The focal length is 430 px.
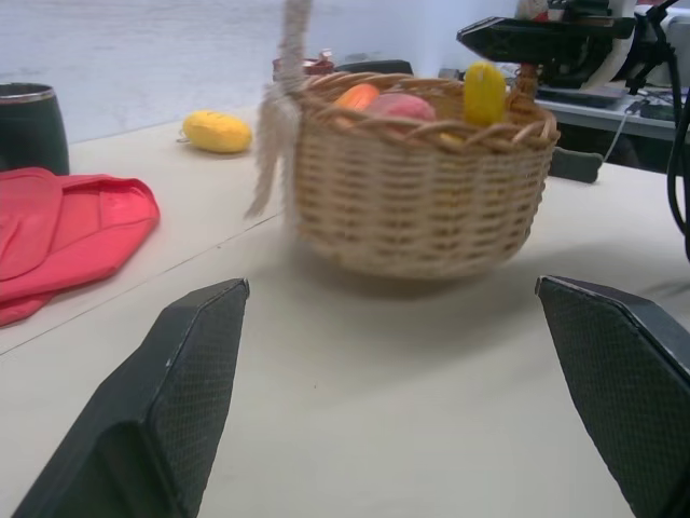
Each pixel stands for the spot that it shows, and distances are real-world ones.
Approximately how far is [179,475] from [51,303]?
0.861 ft

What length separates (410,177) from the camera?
23.6 centimetres

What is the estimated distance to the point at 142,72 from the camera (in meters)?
0.642

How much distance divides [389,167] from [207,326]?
0.179 m

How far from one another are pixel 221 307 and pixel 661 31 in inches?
13.36

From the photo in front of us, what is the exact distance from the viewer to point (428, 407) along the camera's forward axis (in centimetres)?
21.6

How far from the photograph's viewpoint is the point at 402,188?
240 mm

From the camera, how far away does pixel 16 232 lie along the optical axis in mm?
311

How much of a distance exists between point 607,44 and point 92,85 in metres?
0.622

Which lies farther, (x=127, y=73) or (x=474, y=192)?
(x=127, y=73)

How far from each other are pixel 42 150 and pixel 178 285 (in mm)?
266

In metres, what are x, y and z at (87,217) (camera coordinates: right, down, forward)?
(-0.213, -0.036, 0.349)

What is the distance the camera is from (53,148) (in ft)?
1.439

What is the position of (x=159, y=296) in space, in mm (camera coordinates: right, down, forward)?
(-124, 23, 282)

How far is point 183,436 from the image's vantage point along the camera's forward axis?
2.53 inches

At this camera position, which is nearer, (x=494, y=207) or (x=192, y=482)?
(x=192, y=482)

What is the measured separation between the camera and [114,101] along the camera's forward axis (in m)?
0.623

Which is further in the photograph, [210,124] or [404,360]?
[210,124]

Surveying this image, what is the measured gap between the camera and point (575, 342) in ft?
0.284

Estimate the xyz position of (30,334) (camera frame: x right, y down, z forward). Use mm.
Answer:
(-182, 42, 243)

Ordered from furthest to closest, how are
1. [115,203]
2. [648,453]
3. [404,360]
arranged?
1. [115,203]
2. [404,360]
3. [648,453]

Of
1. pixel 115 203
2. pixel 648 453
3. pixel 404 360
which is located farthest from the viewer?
pixel 115 203
